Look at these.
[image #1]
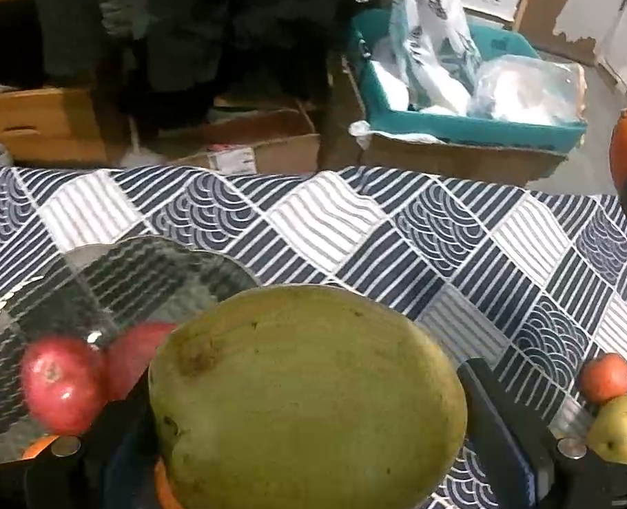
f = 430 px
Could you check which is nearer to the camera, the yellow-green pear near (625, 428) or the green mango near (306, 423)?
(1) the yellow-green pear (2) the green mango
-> (2) the green mango
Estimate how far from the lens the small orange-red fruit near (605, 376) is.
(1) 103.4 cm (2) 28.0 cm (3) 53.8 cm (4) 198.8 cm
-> (2) 28.0 cm
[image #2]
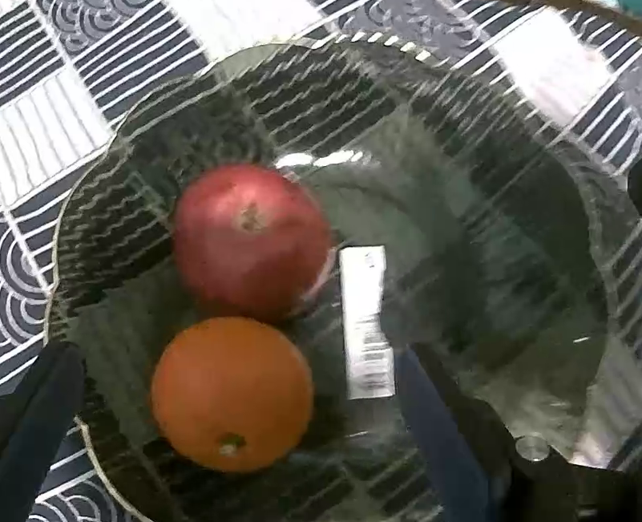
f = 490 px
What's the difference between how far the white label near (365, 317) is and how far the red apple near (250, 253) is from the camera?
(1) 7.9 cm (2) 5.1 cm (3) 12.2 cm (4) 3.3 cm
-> (2) 5.1 cm
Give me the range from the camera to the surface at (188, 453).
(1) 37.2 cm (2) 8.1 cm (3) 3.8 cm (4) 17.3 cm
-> (4) 17.3 cm
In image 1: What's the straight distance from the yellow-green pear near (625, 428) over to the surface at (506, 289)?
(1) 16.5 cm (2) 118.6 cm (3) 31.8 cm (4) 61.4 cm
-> (1) 16.5 cm
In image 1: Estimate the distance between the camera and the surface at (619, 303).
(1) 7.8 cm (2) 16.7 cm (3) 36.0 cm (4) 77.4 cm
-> (3) 36.0 cm
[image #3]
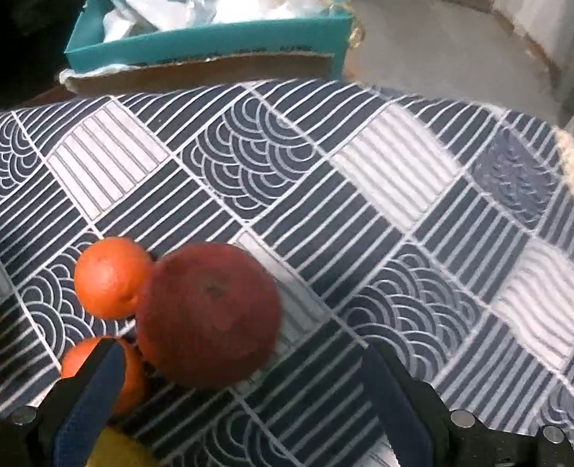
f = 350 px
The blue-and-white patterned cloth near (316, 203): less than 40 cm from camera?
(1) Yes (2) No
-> (1) Yes
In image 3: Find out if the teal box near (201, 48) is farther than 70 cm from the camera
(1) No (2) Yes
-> (1) No
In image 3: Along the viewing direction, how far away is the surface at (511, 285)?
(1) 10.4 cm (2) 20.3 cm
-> (2) 20.3 cm
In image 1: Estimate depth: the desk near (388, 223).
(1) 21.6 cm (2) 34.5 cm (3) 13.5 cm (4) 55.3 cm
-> (2) 34.5 cm
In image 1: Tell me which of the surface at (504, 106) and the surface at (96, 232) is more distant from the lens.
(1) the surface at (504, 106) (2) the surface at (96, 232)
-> (1) the surface at (504, 106)
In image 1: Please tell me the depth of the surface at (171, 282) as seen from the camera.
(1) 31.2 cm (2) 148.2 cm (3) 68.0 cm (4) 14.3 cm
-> (1) 31.2 cm
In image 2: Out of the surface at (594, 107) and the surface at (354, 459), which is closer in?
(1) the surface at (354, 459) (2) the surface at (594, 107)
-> (1) the surface at (354, 459)
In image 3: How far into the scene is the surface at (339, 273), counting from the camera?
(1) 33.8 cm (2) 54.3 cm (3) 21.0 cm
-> (3) 21.0 cm
